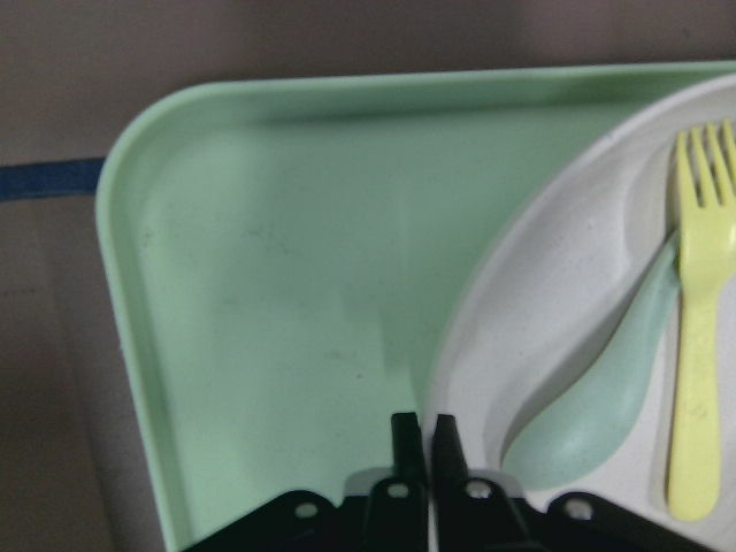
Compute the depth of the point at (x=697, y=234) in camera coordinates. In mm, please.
Somewhere near 170 millimeters.
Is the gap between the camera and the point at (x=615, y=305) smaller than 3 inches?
no
